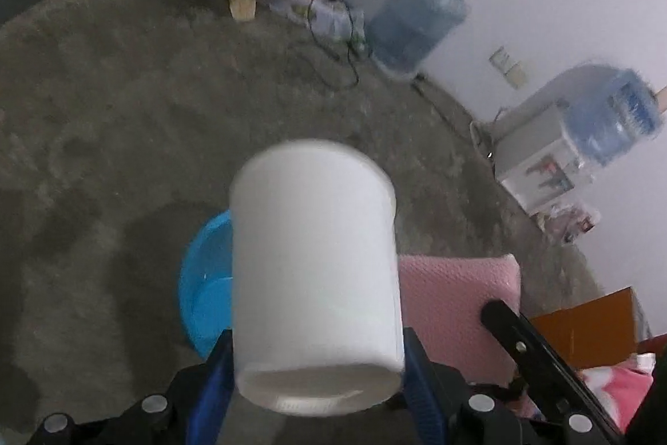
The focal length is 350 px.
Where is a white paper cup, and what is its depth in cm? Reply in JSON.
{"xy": [316, 287], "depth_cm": 9.2}
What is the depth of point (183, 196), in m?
0.638
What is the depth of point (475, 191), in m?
1.136
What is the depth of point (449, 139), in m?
1.180
